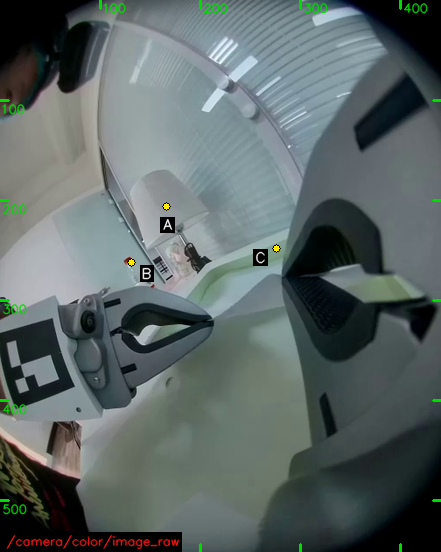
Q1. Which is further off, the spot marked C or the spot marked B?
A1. the spot marked B

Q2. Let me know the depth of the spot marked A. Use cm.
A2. about 27.4 cm

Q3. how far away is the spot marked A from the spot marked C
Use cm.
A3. about 25.1 cm

